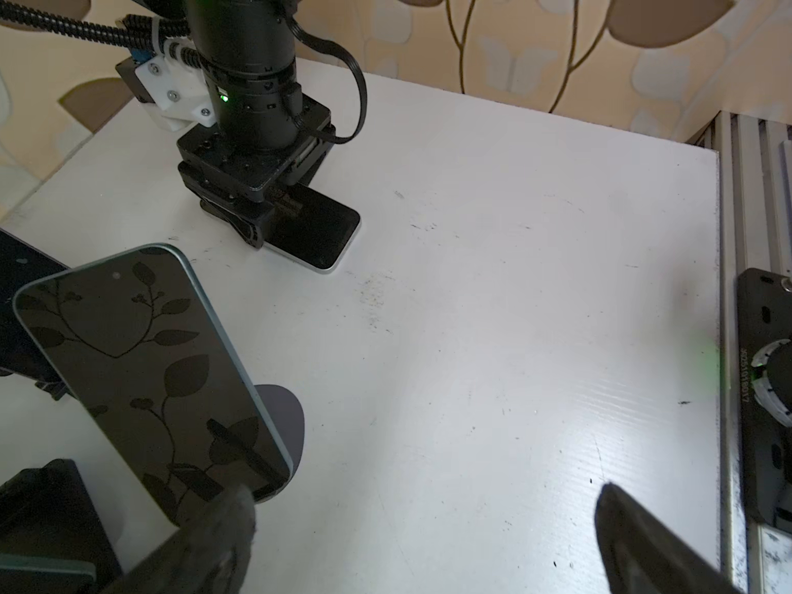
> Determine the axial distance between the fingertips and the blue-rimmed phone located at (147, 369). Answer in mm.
Approx. 82 millimetres.
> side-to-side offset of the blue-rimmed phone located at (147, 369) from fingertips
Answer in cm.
Left 13.8 centimetres.
